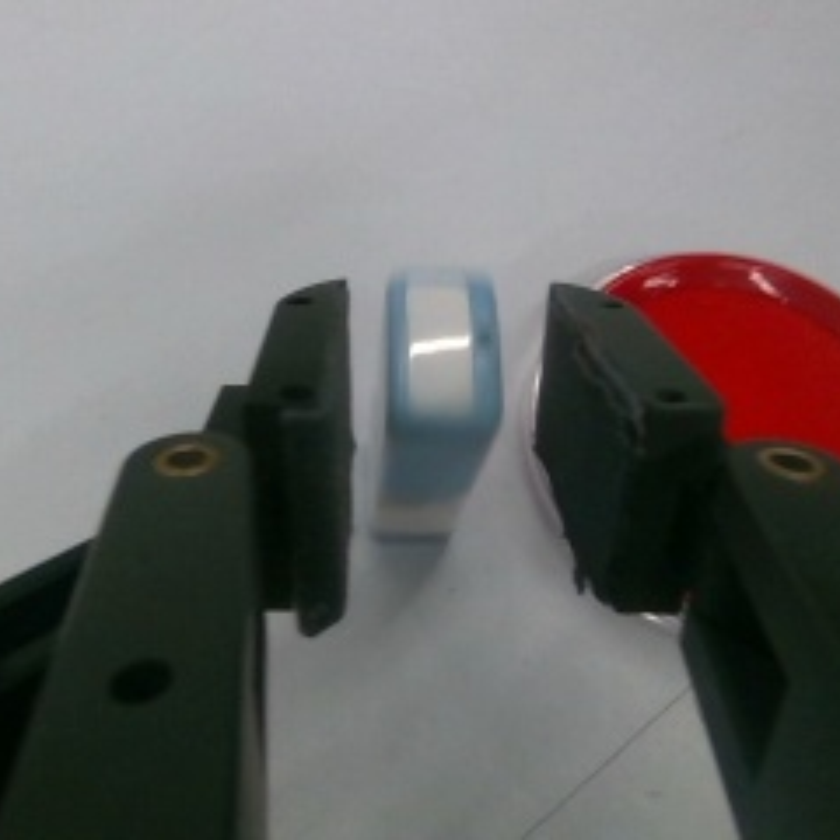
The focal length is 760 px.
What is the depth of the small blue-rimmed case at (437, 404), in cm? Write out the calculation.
True size ≈ 1.5 cm
Edges: (387, 401), (502, 408)
Apparent size = √((502 - 387)² + (408 - 401)²) = 115 px
Distance = focal length × true size / apparent size = 760 × 1.5 / 115 = 9.9 cm
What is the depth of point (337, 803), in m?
0.13
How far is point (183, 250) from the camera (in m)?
0.17
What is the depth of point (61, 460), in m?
0.15
